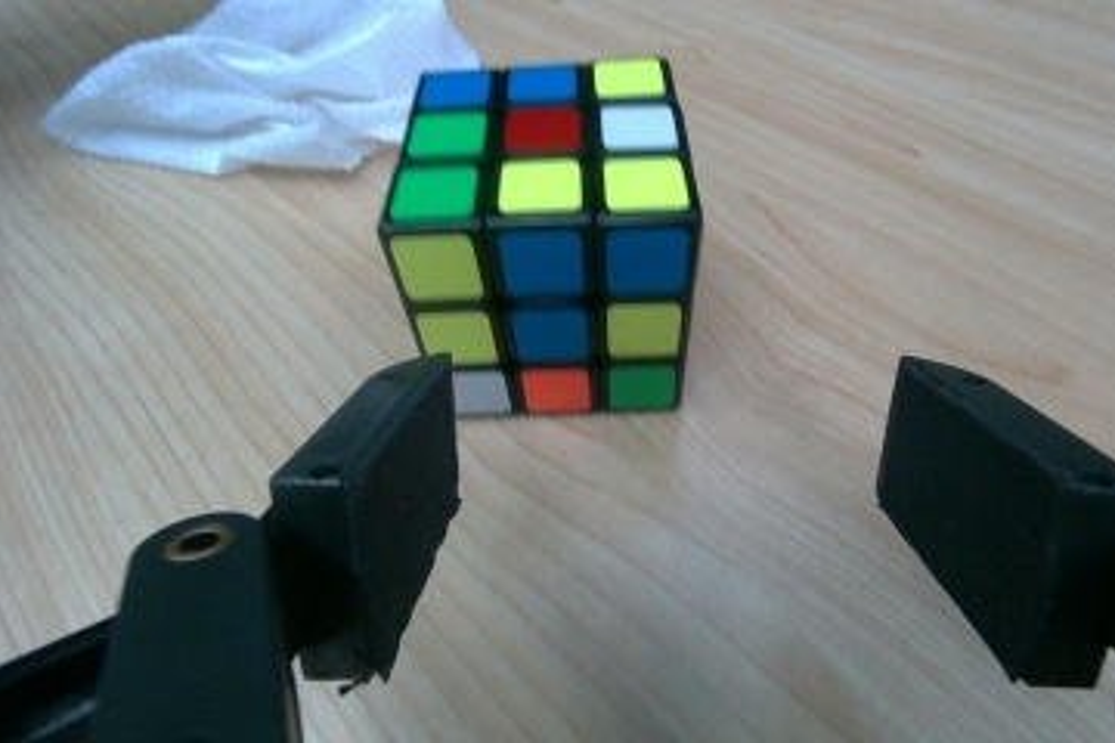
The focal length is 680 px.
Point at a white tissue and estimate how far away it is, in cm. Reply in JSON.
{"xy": [277, 85], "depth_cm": 22.0}
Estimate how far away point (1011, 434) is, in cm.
7.4
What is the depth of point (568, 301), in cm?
12.8
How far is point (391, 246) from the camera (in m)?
0.116
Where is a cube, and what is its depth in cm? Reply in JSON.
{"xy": [543, 221], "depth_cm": 11.5}
